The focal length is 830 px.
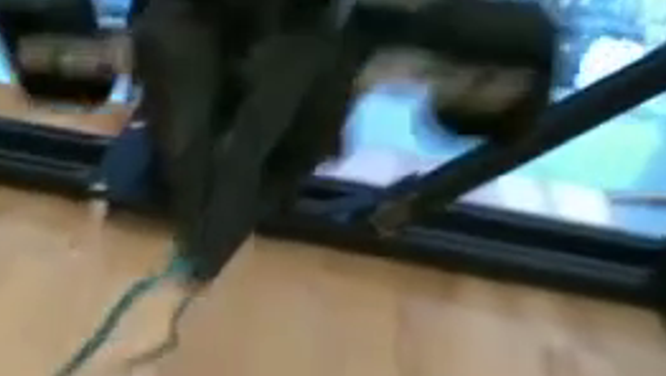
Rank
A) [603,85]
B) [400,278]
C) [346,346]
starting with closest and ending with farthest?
[346,346] → [603,85] → [400,278]

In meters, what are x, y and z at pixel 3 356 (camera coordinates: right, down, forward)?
(-0.187, 0.096, 0.440)

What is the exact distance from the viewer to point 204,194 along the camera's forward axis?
249mm

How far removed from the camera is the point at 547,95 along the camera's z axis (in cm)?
27.1

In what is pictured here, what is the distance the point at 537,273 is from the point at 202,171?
41.4 cm

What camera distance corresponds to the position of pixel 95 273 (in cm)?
52.5

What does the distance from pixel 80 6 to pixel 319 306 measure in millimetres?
317

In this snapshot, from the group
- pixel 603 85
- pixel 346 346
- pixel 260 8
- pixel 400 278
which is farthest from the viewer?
pixel 400 278

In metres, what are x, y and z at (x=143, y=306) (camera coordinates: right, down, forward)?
(-0.120, 0.074, 0.507)

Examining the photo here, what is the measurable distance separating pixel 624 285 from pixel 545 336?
0.085 metres

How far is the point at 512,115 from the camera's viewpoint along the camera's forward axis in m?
0.286

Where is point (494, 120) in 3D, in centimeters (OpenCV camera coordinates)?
(5.2, -2.2, 29.3)

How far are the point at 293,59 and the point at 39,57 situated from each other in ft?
0.305

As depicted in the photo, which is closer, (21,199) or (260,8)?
(260,8)

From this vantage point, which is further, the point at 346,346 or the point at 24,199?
the point at 24,199

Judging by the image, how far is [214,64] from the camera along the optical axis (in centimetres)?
26.3

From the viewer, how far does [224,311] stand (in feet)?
1.710

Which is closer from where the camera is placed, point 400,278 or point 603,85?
point 603,85

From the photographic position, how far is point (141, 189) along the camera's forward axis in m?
0.587

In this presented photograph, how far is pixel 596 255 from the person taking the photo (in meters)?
0.643

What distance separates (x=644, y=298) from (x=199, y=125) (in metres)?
0.459

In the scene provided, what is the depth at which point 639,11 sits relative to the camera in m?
3.359

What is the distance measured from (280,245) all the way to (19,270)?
0.189 meters
